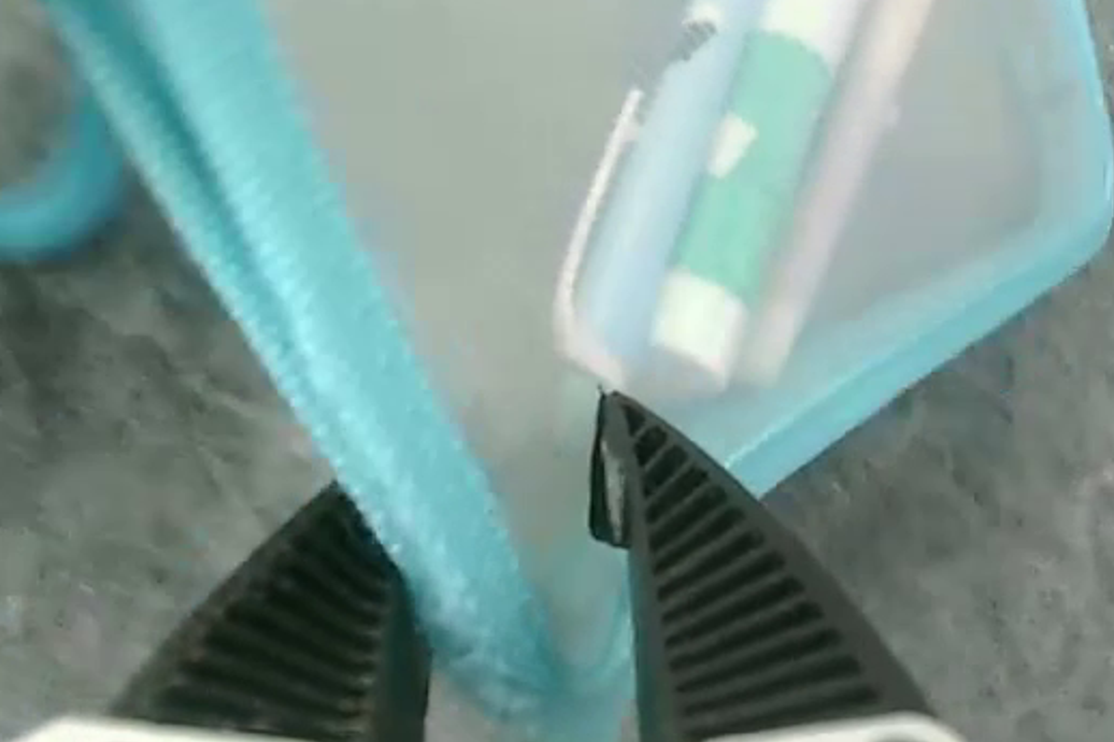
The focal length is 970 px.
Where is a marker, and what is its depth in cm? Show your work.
Location: (794, 54)
Edges: (743, 58), (832, 91)
Span in the image = sqrt((832 - 743)^2 + (91 - 58)^2) = 95 px
Physical span ≈ 2.0 cm
Distance from the camera = focal length * physical span / span in the image = 970 * 2.0 / 95 = 20.4 cm
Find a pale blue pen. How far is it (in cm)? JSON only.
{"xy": [652, 190], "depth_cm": 19.2}
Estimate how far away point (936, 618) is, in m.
0.212
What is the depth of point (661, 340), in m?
0.189
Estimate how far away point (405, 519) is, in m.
0.099
